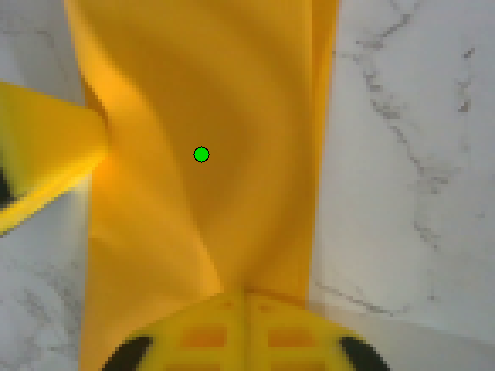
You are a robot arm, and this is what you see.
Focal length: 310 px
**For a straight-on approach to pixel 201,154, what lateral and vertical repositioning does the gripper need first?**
1.3 cm to the left and 4.6 cm up

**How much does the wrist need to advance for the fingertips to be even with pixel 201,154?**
0.6 cm

